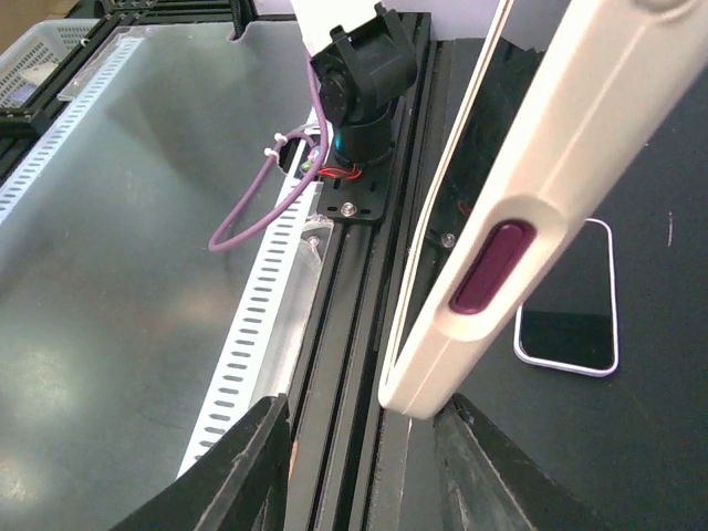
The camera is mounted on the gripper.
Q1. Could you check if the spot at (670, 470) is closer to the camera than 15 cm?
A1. No.

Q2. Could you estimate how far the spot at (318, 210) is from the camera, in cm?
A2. ~45.2 cm.

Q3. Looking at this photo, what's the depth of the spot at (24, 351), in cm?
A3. ~41.2 cm.

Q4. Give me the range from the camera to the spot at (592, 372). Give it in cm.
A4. ~33.0 cm.

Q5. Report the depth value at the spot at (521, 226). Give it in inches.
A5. ~2.0 in.

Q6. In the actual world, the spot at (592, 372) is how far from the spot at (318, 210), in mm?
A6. ~287 mm.

